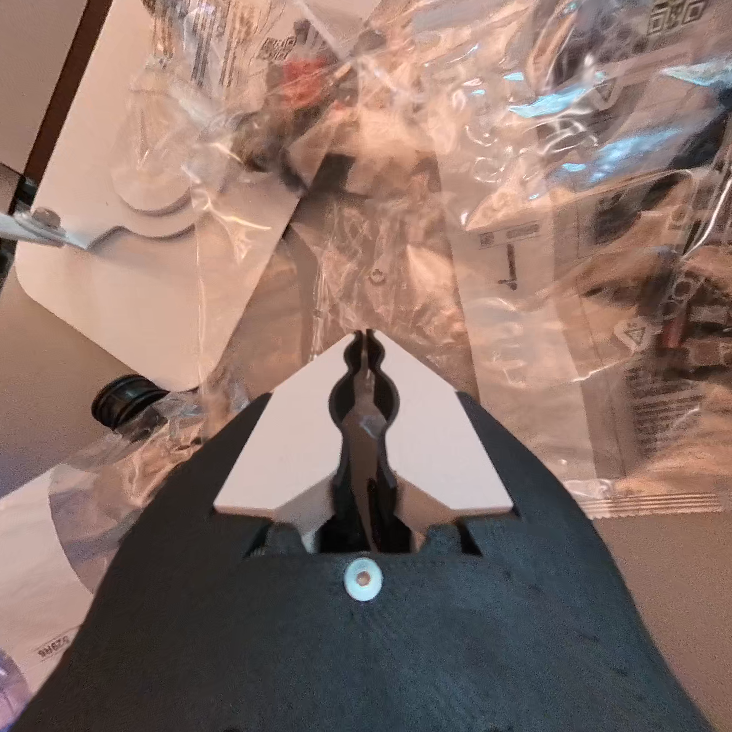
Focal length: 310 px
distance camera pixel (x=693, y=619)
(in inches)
5
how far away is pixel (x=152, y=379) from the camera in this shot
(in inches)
7
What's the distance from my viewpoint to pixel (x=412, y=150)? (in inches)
5
